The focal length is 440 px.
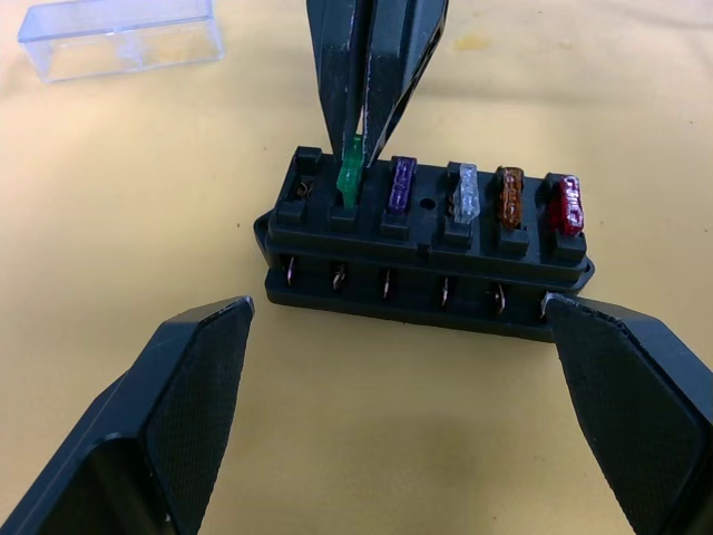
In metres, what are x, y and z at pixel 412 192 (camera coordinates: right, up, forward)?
(0.018, 0.022, 0.135)

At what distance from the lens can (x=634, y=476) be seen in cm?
7.0

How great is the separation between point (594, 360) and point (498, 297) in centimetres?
4.9

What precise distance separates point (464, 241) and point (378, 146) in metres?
0.035

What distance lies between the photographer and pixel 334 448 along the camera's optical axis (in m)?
0.116

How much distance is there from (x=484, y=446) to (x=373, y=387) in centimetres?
3.3

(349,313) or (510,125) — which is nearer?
(349,313)

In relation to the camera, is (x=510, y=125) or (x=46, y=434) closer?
(x=46, y=434)

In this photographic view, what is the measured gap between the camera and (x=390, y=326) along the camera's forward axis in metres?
0.140

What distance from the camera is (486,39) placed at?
238 mm

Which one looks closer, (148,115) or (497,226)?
(497,226)

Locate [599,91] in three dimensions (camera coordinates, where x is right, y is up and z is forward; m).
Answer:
(0.116, 0.082, 0.207)

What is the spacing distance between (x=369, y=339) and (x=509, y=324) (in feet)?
0.138

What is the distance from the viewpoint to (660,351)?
6.8 centimetres

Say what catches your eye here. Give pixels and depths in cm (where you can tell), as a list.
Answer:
- clear cover (124, 39)
- green fuse (349, 174): 12.1 cm

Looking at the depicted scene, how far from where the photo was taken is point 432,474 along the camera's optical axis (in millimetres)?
112

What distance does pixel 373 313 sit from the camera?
0.455 feet

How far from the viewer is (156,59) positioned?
232mm
